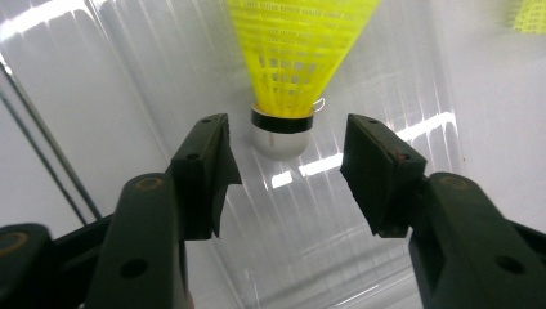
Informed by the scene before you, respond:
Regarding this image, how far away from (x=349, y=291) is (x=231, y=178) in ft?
0.37

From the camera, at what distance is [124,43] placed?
11.9 cm

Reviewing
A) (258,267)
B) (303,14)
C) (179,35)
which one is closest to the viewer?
(303,14)

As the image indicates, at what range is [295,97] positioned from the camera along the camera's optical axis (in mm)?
104

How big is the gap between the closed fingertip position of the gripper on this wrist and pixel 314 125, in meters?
0.04

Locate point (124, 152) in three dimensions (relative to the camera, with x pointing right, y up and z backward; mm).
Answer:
(-69, 1, -128)

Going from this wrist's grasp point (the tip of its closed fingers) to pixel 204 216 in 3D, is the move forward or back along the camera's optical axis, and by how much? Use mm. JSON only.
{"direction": "back", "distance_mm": 23}

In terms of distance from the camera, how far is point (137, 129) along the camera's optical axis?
12.7 cm

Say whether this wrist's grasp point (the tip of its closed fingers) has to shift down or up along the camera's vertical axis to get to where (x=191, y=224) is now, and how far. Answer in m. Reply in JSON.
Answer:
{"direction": "down", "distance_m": 0.026}

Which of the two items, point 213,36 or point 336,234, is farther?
point 336,234

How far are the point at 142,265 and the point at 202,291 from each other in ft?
0.36

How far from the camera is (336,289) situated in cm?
16.9

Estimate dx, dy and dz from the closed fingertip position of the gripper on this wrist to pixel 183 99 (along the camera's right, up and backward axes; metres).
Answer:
(-0.046, 0.021, -0.021)

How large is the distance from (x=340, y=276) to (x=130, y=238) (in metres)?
0.14

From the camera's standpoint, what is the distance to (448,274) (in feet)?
0.17

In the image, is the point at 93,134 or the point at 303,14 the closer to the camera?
the point at 303,14

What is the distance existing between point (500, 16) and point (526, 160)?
0.300 feet

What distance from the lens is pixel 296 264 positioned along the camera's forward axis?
0.523 feet

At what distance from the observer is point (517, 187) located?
0.18 m

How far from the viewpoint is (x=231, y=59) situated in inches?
5.06

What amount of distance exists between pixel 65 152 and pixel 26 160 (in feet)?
0.05

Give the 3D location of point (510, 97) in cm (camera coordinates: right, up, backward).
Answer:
(14.1, 3.4, -16.4)

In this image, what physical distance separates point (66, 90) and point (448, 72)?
18.9 centimetres

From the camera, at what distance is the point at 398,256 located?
0.569 feet

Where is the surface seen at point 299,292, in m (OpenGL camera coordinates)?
(0.015, -0.081, -0.164)

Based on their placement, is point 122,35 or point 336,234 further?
point 336,234

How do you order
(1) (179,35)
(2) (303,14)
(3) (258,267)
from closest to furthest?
(2) (303,14) → (1) (179,35) → (3) (258,267)
